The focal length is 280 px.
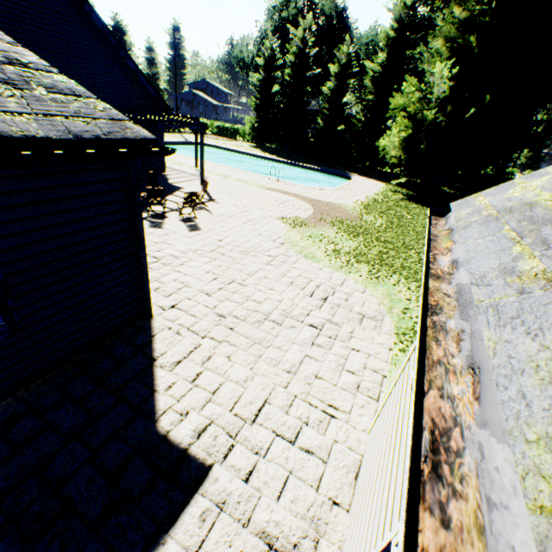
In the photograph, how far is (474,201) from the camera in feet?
9.33

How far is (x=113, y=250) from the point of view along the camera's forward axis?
15.4 feet

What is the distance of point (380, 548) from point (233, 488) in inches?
83.0

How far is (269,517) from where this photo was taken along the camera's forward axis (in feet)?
10.7

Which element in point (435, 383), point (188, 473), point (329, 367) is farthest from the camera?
point (329, 367)

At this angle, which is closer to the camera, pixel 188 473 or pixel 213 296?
pixel 188 473

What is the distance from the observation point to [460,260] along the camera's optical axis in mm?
2070

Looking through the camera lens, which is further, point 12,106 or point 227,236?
point 227,236

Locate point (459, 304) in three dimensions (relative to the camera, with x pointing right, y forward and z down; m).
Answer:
(1.05, 1.58, 0.16)

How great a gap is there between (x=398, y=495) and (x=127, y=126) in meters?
5.34

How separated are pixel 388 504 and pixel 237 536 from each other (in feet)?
6.33

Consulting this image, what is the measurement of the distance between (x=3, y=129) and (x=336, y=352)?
19.4 feet

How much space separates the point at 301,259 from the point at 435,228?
21.1 ft

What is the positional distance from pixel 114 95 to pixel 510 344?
56.9ft

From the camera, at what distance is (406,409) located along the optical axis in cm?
272

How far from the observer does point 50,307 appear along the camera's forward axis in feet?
13.4

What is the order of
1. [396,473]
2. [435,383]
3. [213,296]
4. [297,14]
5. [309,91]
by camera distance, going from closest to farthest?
[435,383] → [396,473] → [213,296] → [309,91] → [297,14]

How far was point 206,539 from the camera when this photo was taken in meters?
3.01

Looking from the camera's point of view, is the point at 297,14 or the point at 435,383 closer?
the point at 435,383

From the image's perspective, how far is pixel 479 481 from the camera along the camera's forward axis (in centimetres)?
77

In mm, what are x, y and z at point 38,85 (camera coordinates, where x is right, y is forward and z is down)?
(-2912, 3383, -2331)

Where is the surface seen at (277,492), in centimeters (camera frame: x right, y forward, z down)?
(2, 349, 273)

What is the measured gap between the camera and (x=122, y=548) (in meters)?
2.86
